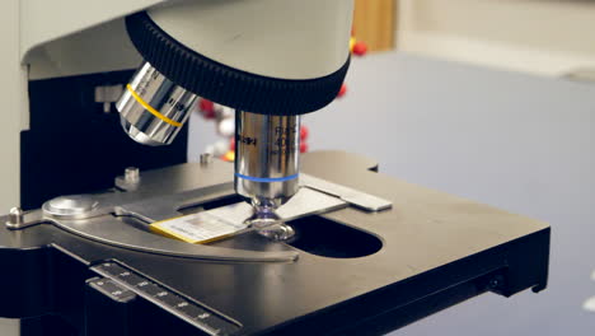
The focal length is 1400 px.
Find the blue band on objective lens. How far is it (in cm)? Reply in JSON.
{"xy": [267, 178], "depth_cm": 53.9}
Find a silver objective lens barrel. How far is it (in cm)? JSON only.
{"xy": [266, 158], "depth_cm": 53.7}
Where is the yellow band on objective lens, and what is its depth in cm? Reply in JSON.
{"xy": [151, 108], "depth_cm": 52.9}
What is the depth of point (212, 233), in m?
0.551
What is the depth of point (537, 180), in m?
0.792
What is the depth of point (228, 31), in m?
0.495
